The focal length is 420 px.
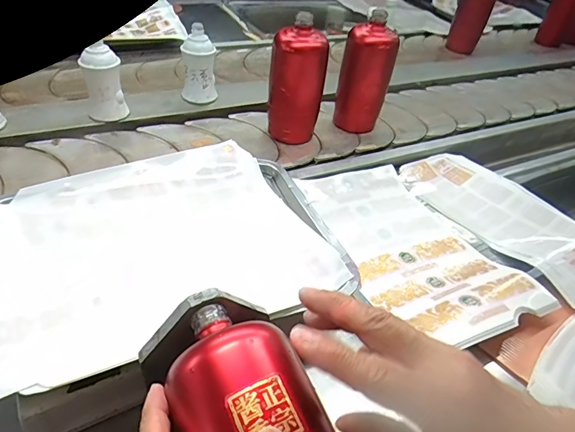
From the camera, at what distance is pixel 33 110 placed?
654 millimetres

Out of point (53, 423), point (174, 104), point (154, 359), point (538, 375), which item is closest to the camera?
point (154, 359)

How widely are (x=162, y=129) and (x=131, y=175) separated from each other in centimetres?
19.9

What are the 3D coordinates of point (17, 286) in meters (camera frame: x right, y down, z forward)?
(-0.245, 0.063, 0.378)

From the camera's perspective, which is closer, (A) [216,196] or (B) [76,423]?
(B) [76,423]

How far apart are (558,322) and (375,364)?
0.363 meters

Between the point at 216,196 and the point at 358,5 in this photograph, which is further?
the point at 358,5

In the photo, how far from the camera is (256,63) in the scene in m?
0.966

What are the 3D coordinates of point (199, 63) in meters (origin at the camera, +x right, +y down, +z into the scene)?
(-0.146, -0.255, 0.698)

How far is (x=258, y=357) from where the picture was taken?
0.252m

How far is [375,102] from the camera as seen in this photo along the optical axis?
2.332 feet

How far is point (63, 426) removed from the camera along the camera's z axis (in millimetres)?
334

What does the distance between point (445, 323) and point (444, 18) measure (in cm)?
164.9

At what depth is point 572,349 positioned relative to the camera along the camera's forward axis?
0.404m

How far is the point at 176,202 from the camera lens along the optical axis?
1.624 ft

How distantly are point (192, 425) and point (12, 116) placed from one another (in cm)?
61.0

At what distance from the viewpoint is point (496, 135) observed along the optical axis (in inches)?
28.23

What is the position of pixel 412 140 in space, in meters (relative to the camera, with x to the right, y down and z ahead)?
(0.224, -0.135, 0.746)

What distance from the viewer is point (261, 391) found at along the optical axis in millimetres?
224

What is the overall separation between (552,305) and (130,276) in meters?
0.443

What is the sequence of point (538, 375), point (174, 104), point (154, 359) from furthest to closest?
point (174, 104), point (538, 375), point (154, 359)

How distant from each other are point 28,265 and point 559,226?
63.5 cm
